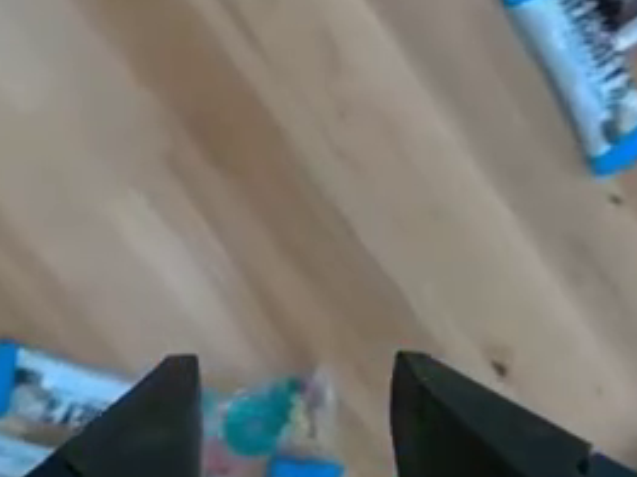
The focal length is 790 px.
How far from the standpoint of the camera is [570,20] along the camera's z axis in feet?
1.063

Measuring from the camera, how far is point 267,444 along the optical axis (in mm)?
343

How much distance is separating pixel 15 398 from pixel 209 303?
0.091 meters

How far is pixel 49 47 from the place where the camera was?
30.1 centimetres

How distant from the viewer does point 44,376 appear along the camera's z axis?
31.9 cm

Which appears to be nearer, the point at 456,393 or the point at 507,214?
the point at 456,393

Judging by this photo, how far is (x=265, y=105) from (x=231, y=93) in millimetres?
15

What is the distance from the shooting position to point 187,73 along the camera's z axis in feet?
1.027

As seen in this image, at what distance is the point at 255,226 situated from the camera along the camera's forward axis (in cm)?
33.1

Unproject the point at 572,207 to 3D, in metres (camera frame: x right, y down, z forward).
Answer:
(0.109, -0.014, 0.355)

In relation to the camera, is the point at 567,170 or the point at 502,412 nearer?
the point at 502,412

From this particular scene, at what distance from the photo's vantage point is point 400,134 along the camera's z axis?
0.334m

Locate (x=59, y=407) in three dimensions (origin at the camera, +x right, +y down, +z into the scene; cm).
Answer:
(-11.0, 7.2, 32.1)

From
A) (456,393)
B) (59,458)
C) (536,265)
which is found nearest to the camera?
(59,458)

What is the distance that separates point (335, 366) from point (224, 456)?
63 millimetres

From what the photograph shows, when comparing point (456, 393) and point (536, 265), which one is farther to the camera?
point (536, 265)

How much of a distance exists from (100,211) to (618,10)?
225mm

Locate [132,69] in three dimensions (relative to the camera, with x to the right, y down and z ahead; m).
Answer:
(-0.075, -0.068, 0.309)

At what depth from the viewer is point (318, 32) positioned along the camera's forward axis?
0.319 metres

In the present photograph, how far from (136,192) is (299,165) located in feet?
0.224

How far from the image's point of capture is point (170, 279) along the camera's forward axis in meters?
0.329

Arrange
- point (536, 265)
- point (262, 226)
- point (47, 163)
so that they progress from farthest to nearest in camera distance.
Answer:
1. point (536, 265)
2. point (262, 226)
3. point (47, 163)

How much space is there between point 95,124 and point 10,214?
0.168ft
